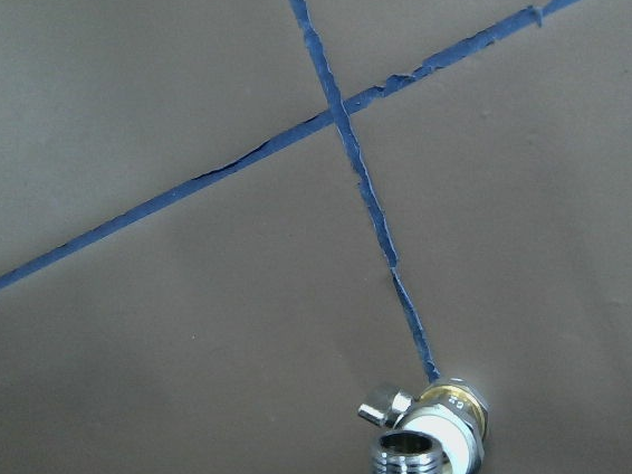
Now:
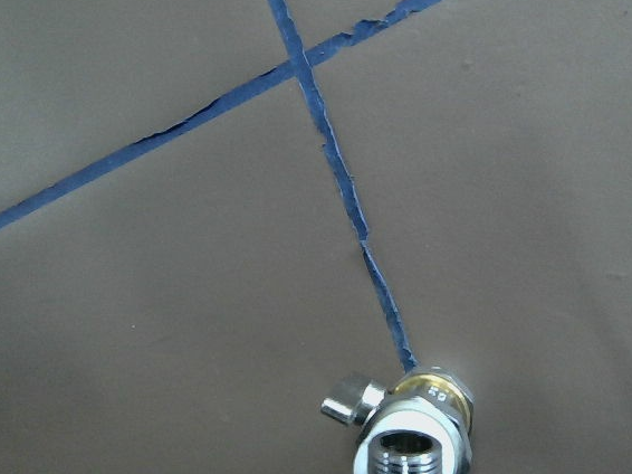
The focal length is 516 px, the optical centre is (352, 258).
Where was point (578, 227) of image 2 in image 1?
[583, 259]
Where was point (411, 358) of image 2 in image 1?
[435, 370]
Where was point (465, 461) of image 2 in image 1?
[478, 462]
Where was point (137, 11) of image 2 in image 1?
[198, 64]
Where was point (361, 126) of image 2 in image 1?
[391, 167]
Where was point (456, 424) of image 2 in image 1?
[471, 428]
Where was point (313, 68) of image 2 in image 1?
[350, 116]
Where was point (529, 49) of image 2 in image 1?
[540, 102]
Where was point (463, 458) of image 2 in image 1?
[477, 460]
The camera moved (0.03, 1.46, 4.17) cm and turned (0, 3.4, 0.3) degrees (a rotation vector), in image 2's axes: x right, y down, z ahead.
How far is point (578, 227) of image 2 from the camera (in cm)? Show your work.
Same point in image 1: (583, 259)
Lens distortion: small
With the camera's turn undone = (583, 259) rotated by (0, -3.4, -0.3) degrees = (547, 258)
Shift in x = 547 − 578 = -31 px
Pixels from centre = 547 − 352 = 195 px
Depth = (focal length × move right − pixels from centre × move ahead) ÷ shift = (516 × 0.03 − 195 × 4.17) ÷ (-31) = (15.48 − 813.15) ÷ (-31) = -797.67 ÷ (-31) = 25.7 cm
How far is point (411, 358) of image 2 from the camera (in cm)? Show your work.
Same point in image 1: (435, 370)
Lens distortion: small
With the camera's turn undone = (435, 370) rotated by (0, -3.4, -0.3) degrees = (404, 369)
Shift in y = 369 − 358 = 11 px
Pixels from centre = 369 − 258 = 111 px
Depth = (focal length × move down − pixels from centre × move ahead) ÷ shift = (516 × 1.46 − 111 × 4.17) ÷ 11 = (753.36 − 462.87) ÷ 11 = 290.49 ÷ 11 = 26.4 cm
